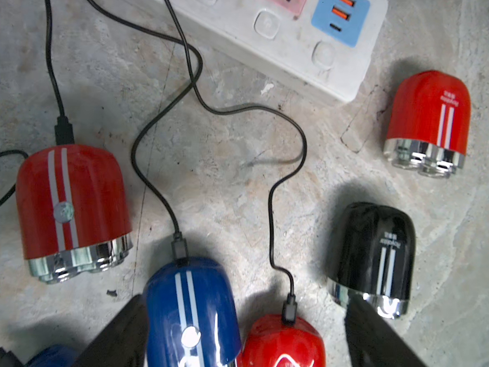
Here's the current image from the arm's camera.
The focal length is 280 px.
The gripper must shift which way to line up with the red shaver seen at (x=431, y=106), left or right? right
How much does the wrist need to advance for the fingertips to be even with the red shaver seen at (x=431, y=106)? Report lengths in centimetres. roughly 12.2 cm
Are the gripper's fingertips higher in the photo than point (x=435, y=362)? yes
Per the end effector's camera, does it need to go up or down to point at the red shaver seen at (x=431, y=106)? up
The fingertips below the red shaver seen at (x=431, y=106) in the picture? yes
